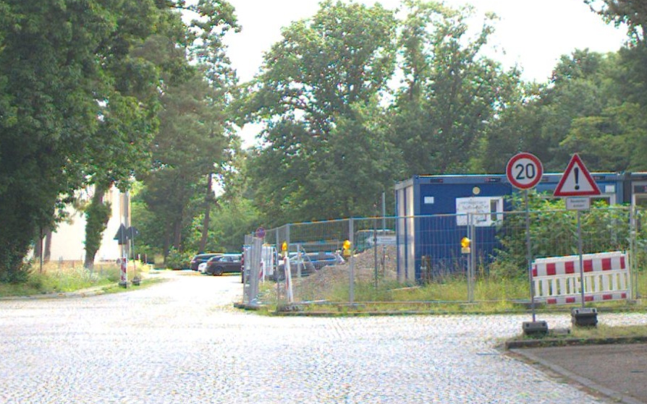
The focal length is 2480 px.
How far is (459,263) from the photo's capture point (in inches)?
2271

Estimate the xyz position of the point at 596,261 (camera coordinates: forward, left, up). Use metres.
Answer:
(50.31, -5.52, -1.19)

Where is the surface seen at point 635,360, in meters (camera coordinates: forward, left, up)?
(33.95, -4.26, -2.16)

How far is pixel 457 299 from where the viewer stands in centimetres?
5395

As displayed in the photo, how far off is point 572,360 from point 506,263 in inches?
884

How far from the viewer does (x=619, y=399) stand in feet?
88.0

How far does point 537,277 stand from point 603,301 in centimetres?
476

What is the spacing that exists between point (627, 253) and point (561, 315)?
7.89ft

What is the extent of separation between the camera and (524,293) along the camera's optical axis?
5336 centimetres

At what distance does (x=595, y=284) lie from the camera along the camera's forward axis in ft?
165

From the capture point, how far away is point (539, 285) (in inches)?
2128

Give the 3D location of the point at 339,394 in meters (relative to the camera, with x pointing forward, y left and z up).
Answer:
(26.29, -0.17, -2.04)

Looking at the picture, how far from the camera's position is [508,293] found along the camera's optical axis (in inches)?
2097

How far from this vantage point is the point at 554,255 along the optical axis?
55.9 metres

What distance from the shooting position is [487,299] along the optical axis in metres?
51.5
